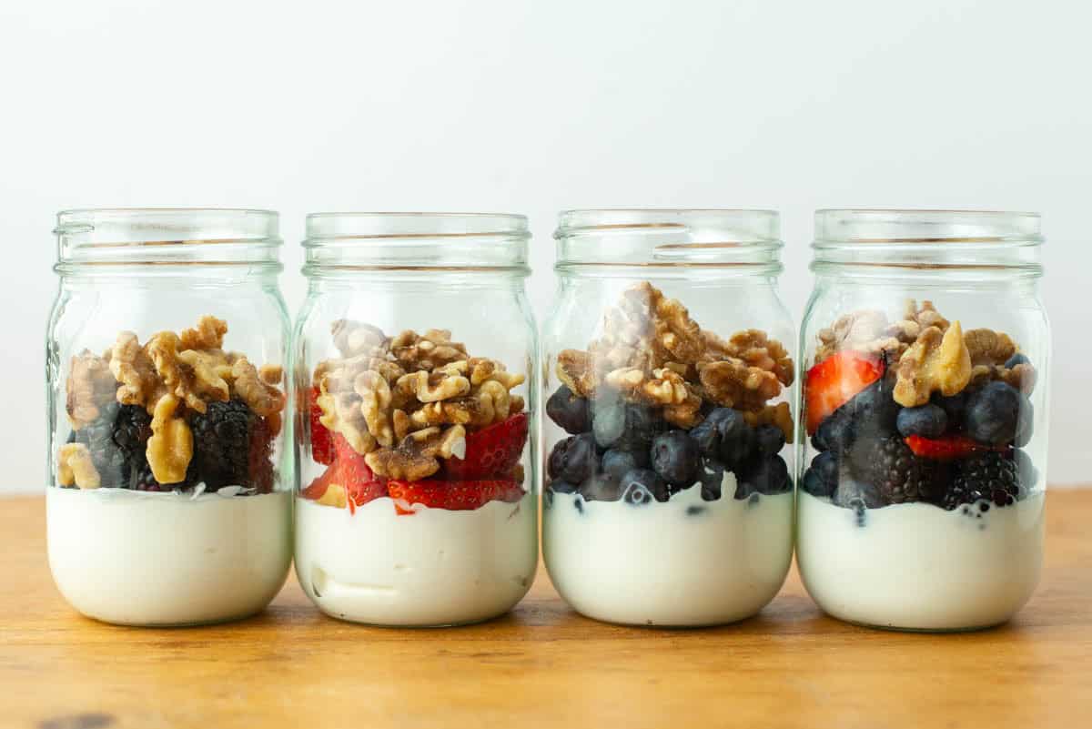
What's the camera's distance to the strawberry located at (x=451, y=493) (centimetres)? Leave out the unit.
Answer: 62.9
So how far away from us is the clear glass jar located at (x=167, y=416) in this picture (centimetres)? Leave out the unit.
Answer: 62.3
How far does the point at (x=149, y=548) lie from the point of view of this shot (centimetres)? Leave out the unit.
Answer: 63.3
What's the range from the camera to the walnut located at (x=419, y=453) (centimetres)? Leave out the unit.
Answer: 62.4
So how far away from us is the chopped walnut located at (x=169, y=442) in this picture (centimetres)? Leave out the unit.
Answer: 62.5
